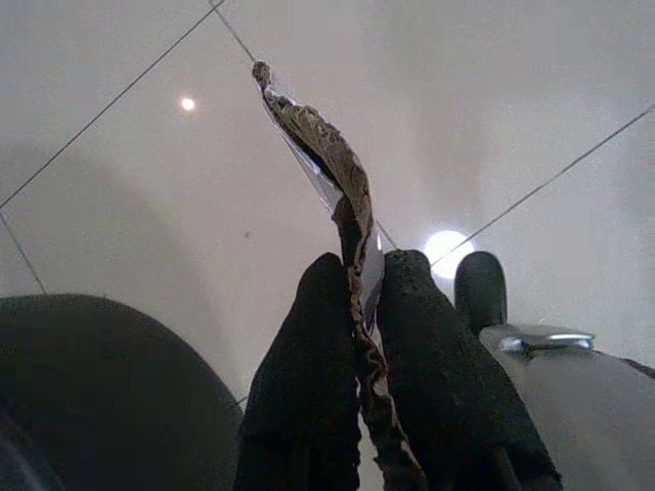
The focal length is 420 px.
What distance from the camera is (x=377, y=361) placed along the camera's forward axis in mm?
75

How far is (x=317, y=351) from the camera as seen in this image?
66mm

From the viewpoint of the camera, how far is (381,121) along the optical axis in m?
0.59

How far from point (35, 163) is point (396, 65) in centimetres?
65.1

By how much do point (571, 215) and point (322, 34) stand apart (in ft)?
1.41

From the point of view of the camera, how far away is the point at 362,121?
0.59 m

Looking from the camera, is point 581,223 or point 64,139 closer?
point 581,223

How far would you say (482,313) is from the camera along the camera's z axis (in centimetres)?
57.7

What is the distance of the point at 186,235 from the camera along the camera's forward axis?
65.8 centimetres

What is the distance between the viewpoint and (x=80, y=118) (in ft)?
2.34

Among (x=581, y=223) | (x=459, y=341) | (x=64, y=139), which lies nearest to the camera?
(x=459, y=341)

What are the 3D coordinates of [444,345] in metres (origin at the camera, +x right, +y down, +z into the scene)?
(0.018, 0.016, 0.065)

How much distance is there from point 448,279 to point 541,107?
264 mm

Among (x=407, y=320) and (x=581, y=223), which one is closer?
(x=407, y=320)

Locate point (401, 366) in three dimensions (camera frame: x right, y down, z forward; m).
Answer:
(0.011, 0.019, 0.065)

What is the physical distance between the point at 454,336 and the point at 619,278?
598 millimetres

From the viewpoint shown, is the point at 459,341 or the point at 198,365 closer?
the point at 459,341

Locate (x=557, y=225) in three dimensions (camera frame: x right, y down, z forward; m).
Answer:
(0.306, -0.028, 0.553)

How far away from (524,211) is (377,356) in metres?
0.55

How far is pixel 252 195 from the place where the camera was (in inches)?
24.83

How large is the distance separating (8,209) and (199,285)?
0.42 metres

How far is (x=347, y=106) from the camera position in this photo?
1.952 feet

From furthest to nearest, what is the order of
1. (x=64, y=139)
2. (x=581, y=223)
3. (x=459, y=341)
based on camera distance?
(x=64, y=139) > (x=581, y=223) > (x=459, y=341)
